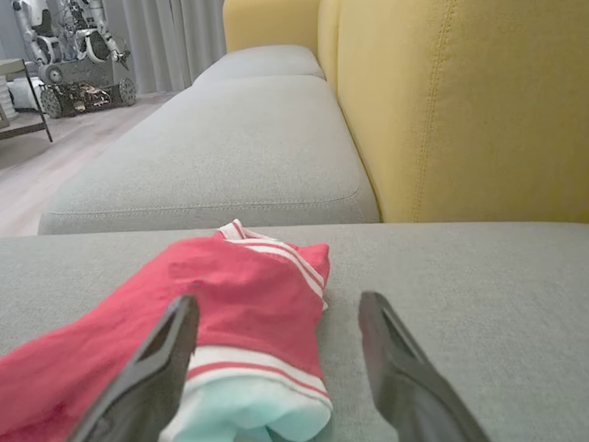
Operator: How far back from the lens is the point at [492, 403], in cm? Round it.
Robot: It's roughly 22 centimetres from the lens.
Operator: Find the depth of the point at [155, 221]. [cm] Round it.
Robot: I'd estimate 60 centimetres.
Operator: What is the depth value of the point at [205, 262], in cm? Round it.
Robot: Roughly 21 centimetres.
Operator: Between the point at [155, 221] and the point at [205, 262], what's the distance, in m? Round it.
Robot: Roughly 0.43 metres.
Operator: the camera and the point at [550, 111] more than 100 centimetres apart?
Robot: No
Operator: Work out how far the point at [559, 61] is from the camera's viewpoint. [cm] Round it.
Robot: Around 46 centimetres.
